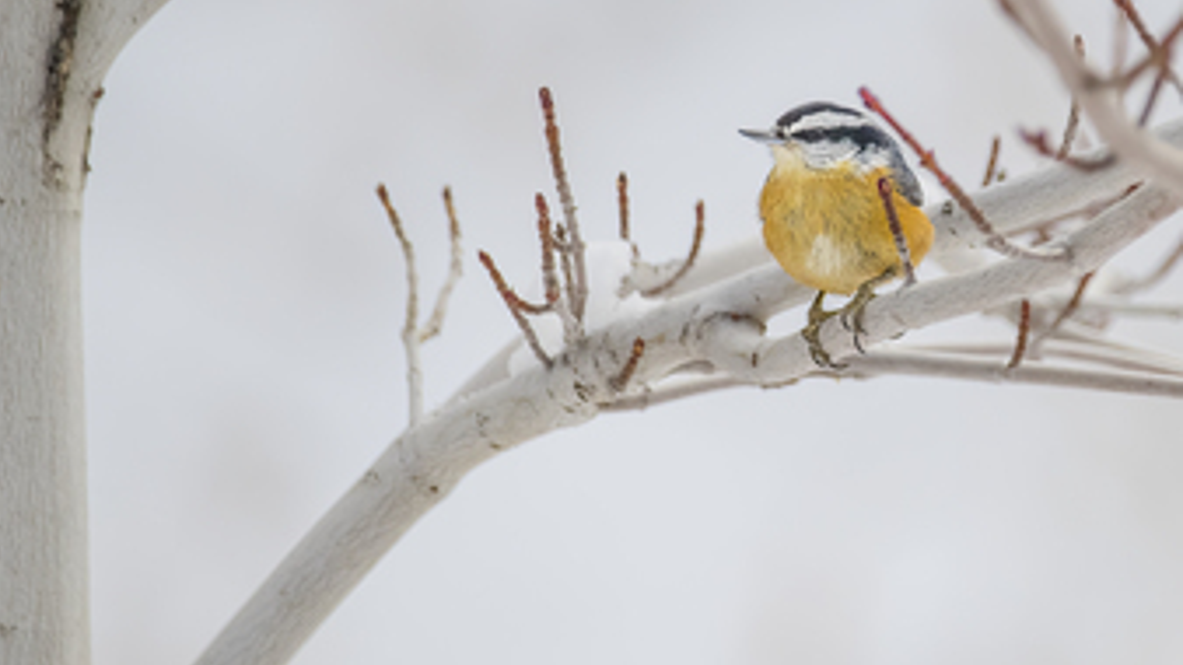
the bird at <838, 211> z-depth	60.7 cm
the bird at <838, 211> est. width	4.6 cm
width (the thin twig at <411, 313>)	0.3 cm
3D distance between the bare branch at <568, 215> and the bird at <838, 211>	8.3 cm
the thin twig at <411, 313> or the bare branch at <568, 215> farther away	the thin twig
